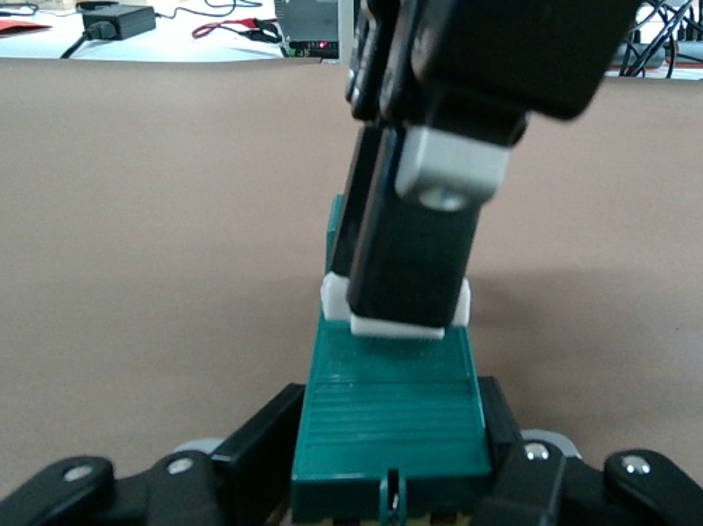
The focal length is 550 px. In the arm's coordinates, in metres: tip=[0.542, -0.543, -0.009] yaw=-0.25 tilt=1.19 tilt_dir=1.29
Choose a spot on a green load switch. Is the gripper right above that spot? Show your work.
Green load switch: pixel (389, 420)
Spot straight below the gripper: (391, 405)
Offset right in the picture ≈ 0.001 m
Offset up in the picture ≈ -0.031 m
Picture right, in the arm's axes = (cos(yaw), sin(yaw)) = (cos(-0.25), sin(-0.25)) = (0.969, -0.247)
Picture up, in the arm's axes = (-sin(yaw), cos(yaw)) = (0.247, 0.969)
Move = offset right × picture right + offset up × picture up = 0.001 × (0.969, -0.247) + (-0.031) × (0.247, 0.969) = (-0.007, -0.030) m
Goal = tip + move = (0.542, -0.543) + (-0.007, -0.030) = (0.535, -0.573) m
Distance to move = √((-0.007)² + (-0.030)²) = 0.031 m
Lined up (within 0.02 m)? 0.031 ≥ 0.02, so no
